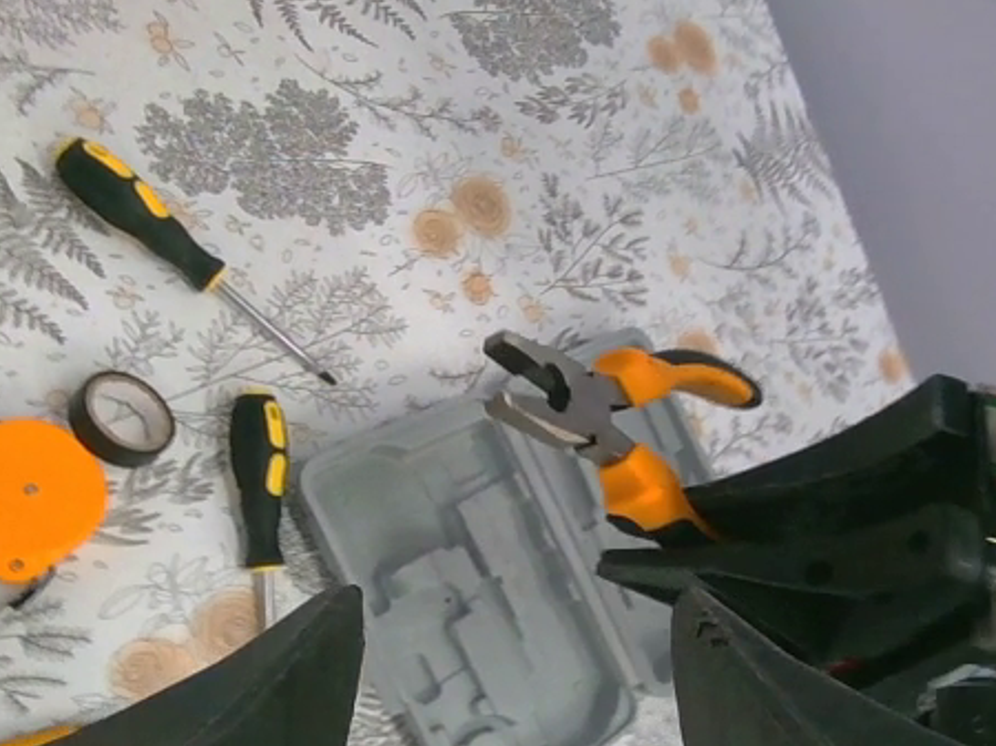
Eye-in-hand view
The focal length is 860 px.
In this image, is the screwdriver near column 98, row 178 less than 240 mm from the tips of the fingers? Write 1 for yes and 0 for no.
0

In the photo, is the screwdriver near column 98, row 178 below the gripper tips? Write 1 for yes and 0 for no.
0.

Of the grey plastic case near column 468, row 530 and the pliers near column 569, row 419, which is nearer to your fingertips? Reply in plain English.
Of the grey plastic case near column 468, row 530 and the pliers near column 569, row 419, the one with less distance to the fingertips is the pliers.

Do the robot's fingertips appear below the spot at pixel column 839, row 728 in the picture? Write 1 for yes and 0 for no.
0.

